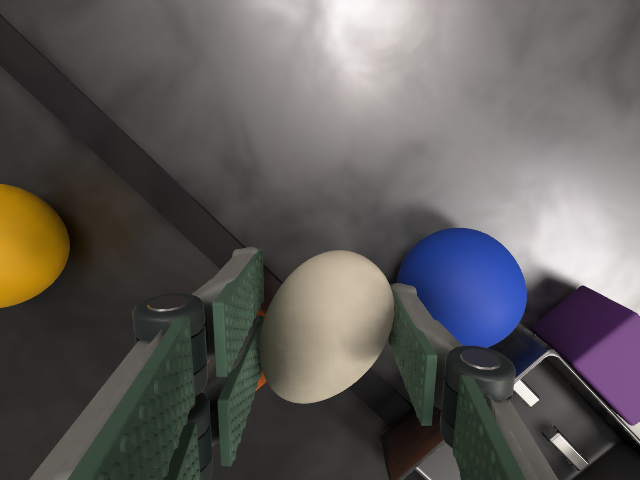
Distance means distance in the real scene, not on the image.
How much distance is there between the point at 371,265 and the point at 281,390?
0.07 m

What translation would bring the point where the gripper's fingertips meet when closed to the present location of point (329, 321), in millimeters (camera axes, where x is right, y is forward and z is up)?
(2, -21, 8)

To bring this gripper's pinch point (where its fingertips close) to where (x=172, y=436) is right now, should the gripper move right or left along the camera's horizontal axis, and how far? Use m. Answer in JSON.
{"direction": "left", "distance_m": 0.037}

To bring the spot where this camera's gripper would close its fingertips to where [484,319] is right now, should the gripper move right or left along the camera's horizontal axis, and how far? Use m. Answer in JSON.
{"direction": "right", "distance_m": 0.074}

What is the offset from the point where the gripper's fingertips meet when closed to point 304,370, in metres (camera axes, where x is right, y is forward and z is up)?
(-0.008, -0.018, -0.012)

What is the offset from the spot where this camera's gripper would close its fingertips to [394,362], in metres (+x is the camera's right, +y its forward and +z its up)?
(0.047, 0.087, -0.041)

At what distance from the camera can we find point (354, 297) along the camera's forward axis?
0.505ft

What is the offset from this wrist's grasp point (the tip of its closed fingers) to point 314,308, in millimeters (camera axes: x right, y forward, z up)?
(-4, -18, 12)

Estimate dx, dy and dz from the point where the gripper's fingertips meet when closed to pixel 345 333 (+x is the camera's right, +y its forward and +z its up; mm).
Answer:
(8, -21, 3)

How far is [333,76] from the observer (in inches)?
8.65

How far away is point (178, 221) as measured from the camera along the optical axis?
23.4cm

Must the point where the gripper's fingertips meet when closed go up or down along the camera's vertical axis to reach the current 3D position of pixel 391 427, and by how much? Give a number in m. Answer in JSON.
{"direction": "down", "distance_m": 0.084}

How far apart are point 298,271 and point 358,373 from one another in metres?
0.05

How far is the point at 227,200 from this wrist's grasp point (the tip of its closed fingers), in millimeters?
106

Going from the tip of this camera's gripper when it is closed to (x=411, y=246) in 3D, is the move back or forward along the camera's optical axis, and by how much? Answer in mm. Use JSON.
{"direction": "forward", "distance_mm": 70}

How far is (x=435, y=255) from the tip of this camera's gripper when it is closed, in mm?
67

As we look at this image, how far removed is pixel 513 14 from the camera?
0.21 metres

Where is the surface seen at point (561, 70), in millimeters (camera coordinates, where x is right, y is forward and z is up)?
(133, 219, 93)

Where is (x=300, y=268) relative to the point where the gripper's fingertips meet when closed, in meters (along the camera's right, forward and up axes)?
(-0.011, 0.000, 0.026)

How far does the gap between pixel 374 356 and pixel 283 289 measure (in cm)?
4.7
